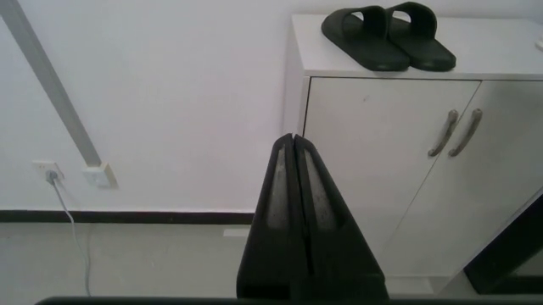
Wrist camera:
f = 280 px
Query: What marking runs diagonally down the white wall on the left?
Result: A straight grey strip
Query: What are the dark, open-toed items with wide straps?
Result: They are a pair of slides, or slippers.
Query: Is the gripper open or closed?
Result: The gripper is closed, with its two fingers together.
Query: The paired handles @ (448, 133) vs the surface at (176, 41): is the first one nearer the camera? Write 1 for yes and 0 for no.
Result: 1
Query: What's the camera's distance to the surface at (179, 19)? No need to be exact.
Result: 54 centimeters
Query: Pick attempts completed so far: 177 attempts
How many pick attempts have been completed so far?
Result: 177 attempts
